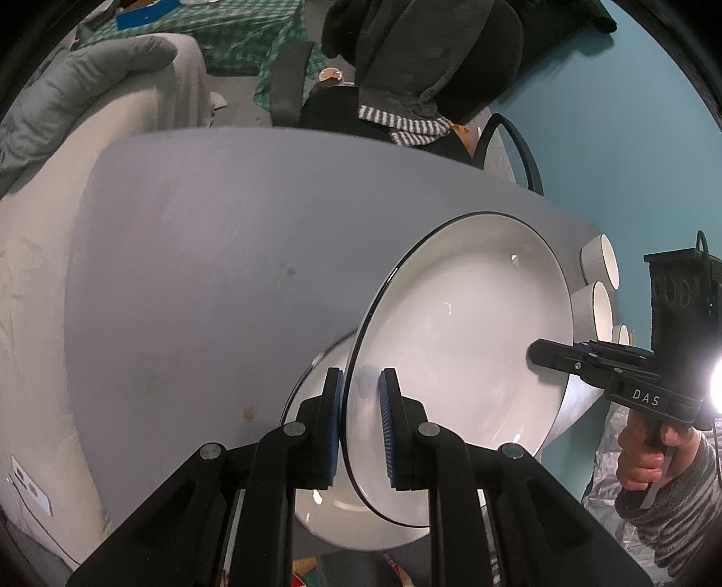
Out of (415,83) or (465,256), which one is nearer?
(465,256)

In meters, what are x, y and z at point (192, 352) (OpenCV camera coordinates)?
(-0.115, 0.033, 0.163)

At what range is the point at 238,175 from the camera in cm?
19.3

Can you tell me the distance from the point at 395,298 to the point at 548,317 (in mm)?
124

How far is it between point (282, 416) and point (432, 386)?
0.348ft

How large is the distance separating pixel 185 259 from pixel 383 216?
16.8cm

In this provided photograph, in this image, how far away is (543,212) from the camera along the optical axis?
36.5 cm

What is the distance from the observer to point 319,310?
204 mm

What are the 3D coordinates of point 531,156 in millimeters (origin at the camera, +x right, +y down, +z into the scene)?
(423, -365, 514)

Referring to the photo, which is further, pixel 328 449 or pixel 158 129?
pixel 158 129

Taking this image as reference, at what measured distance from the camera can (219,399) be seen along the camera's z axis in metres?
0.166

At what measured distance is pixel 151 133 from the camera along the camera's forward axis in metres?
0.163

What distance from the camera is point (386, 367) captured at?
131 mm

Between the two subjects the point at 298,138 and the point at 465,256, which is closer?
the point at 465,256

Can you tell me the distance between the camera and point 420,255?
0.122m

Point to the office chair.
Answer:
(489, 56)

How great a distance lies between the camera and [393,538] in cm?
15.3

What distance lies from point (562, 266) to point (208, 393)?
496 millimetres

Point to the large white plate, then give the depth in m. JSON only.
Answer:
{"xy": [456, 361], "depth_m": 0.152}
